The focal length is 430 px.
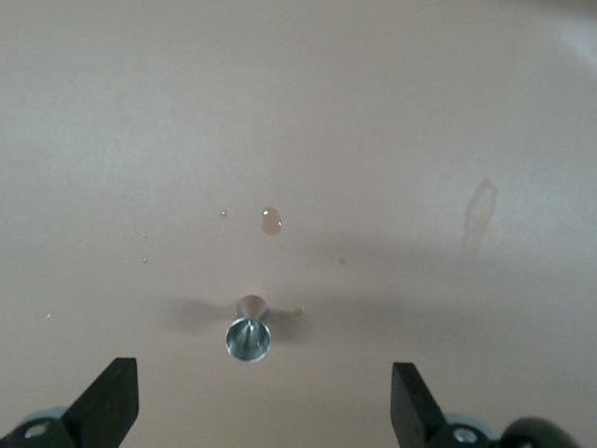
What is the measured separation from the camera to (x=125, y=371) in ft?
0.484

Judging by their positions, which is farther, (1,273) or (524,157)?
(524,157)

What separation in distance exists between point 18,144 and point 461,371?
0.660 meters

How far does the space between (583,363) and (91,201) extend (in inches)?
27.96

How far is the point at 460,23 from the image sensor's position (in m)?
0.568

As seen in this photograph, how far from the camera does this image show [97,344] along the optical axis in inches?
22.10

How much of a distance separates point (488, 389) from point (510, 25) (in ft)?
1.636

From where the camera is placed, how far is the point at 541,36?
1.894 ft

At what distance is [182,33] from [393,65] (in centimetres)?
27.6

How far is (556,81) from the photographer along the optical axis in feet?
1.914

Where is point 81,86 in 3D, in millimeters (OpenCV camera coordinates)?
(-273, -174, 536)

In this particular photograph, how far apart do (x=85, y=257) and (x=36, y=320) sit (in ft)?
0.342

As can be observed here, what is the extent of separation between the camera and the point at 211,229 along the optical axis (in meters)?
0.562

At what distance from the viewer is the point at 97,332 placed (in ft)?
1.838

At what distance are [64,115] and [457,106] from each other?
1.674ft

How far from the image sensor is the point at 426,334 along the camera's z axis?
0.594m

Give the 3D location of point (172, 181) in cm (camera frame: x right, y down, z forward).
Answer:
(-16.3, -5.5, 55.3)

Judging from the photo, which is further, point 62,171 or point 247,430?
point 247,430

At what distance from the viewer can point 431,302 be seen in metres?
0.592

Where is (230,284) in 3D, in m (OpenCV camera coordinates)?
(-0.090, 0.080, 0.569)
